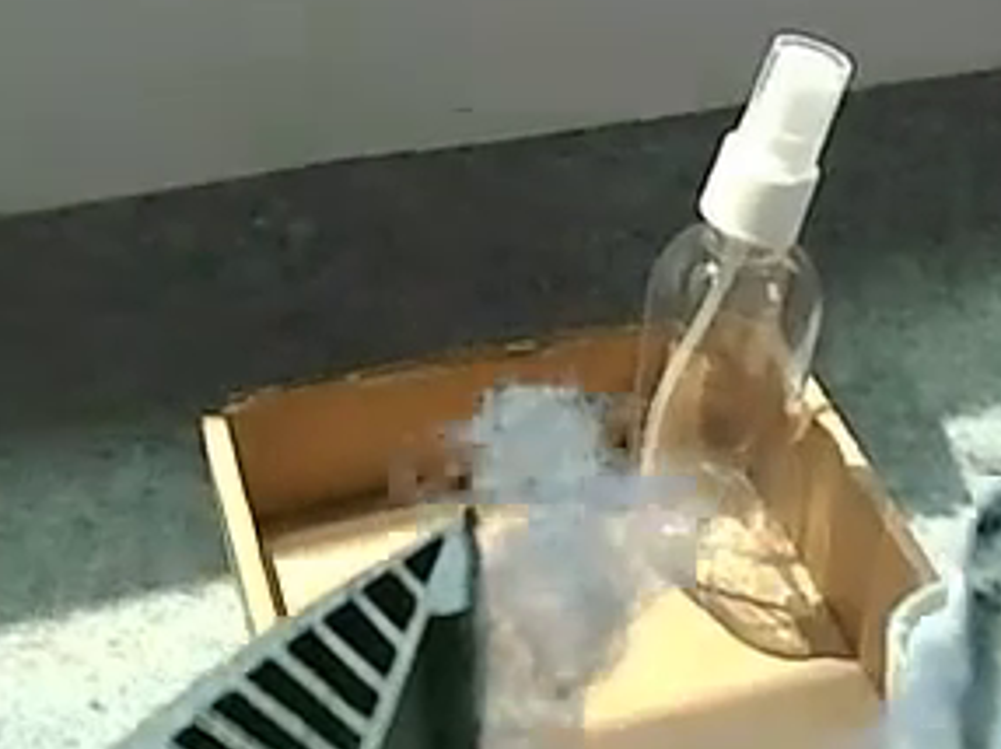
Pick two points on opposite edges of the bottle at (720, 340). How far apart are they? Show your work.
Physical size ≈ 4.0 cm
Endpoints: (643, 336), (815, 346)
Size in the image = √((815 − 643)² + (346 − 336)²) = 172 px
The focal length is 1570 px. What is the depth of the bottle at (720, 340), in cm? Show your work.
Depth = focal length × physical size ÷ size in the image = 1570 × 4.0 ÷ 172 = 36.5 cm
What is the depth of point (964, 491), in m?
0.44
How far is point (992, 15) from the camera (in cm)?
57.4
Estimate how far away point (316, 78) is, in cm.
49.5
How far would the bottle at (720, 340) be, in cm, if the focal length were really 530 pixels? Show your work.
Depth = focal length × physical size ÷ size in the image = 530 × 4.0 ÷ 172 = 12.3 cm
